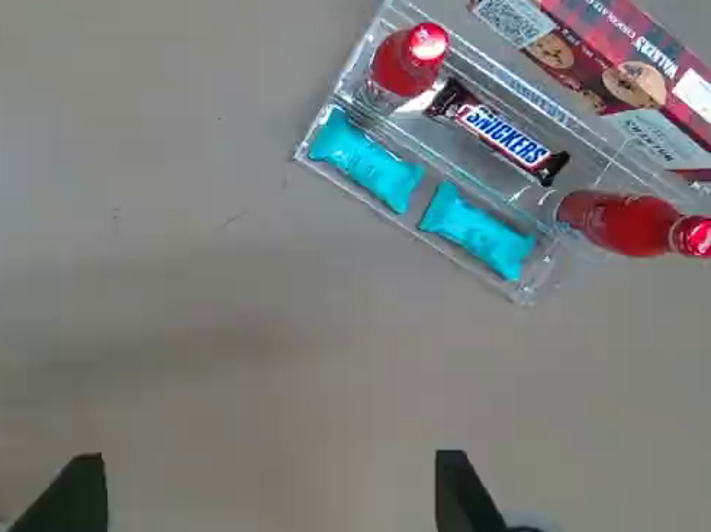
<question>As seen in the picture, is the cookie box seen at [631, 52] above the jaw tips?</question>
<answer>Yes.</answer>
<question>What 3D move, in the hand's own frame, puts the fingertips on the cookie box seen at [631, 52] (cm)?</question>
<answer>Right: 23.1 cm / up: 16.8 cm / forward: 24.9 cm.</answer>
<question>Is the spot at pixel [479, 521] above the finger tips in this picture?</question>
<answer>No.</answer>
